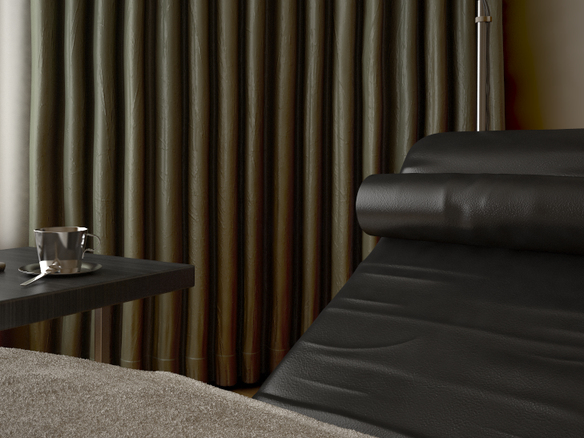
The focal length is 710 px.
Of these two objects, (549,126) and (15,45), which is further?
(549,126)

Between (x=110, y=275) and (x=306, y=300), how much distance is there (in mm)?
1153

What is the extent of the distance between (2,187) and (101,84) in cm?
44

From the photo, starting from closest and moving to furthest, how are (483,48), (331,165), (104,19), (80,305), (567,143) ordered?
(80,305)
(567,143)
(483,48)
(104,19)
(331,165)

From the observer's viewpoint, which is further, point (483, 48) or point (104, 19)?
point (104, 19)

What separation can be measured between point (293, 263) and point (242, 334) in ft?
0.93

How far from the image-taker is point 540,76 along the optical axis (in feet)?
7.88

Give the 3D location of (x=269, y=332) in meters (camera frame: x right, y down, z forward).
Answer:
(-0.08, 0.37, 2.37)

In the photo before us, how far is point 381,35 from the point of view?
2.24m

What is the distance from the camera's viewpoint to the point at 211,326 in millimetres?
2306

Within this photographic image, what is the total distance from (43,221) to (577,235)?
5.22ft

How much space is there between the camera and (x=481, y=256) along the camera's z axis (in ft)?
4.45

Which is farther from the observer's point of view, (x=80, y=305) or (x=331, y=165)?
(x=331, y=165)

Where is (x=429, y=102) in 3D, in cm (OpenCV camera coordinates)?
(44, -37, 226)

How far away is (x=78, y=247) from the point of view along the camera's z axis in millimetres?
1285

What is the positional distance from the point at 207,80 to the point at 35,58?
0.54 metres

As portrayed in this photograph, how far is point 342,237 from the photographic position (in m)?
2.31

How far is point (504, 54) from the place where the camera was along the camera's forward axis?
248cm

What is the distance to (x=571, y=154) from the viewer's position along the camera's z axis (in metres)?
1.35

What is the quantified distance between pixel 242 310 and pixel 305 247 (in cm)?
29

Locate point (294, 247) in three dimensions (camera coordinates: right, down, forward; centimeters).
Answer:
(1, 10, 240)

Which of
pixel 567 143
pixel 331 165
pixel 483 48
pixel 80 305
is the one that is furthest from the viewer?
pixel 331 165

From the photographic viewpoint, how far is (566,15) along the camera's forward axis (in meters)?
2.33
